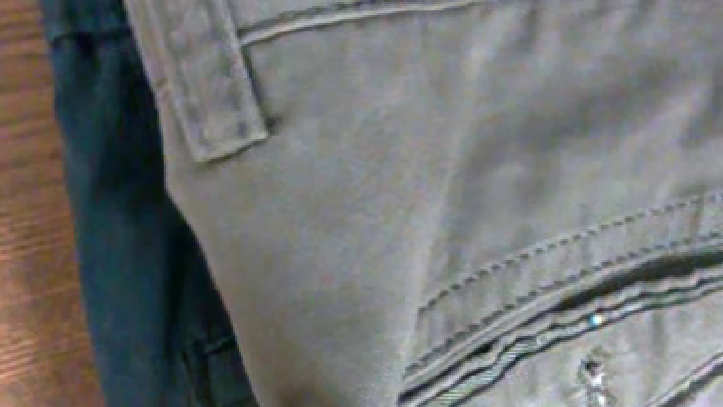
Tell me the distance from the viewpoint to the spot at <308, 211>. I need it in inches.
approx. 3.3 inches
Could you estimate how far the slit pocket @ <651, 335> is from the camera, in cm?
approx. 12.0 centimeters
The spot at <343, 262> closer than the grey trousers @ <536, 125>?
yes
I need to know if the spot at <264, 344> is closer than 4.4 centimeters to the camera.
no
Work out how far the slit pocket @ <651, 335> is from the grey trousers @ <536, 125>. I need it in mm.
approx. 48 millimeters
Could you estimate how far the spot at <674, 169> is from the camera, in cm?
approx. 12.2 centimeters
